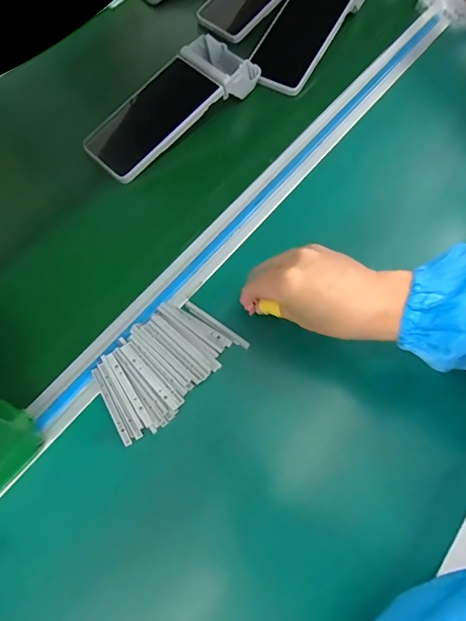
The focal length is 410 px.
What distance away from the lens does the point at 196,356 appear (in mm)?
364

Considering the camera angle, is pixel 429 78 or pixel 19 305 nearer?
pixel 19 305

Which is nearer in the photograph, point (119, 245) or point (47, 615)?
point (47, 615)

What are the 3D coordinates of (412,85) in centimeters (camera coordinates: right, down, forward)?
(24.2, -30.3, 55.5)

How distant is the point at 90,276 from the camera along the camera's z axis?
528 millimetres

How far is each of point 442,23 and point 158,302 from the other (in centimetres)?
55.1

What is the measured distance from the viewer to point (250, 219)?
1.460 ft

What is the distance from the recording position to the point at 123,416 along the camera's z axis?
1.145 feet

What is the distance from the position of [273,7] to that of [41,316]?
0.52 meters

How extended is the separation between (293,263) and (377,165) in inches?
14.17

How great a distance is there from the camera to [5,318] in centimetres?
46.5

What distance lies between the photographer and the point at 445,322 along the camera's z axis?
0.878 ft

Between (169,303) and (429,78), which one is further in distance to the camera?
(429,78)

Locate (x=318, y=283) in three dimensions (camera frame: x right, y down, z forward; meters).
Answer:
(0.063, -0.020, 0.303)

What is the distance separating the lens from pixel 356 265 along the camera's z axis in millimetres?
329

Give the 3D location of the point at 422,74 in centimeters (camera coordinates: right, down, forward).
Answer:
(25.8, -32.2, 56.0)

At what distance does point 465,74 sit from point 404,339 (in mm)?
482

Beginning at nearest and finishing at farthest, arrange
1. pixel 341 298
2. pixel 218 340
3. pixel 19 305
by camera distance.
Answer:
1. pixel 341 298
2. pixel 218 340
3. pixel 19 305

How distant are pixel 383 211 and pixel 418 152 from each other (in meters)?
0.09

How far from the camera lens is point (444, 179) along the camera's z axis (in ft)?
1.73

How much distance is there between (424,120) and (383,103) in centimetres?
6.0

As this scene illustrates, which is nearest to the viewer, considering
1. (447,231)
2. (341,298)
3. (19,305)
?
(341,298)

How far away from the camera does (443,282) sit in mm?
280
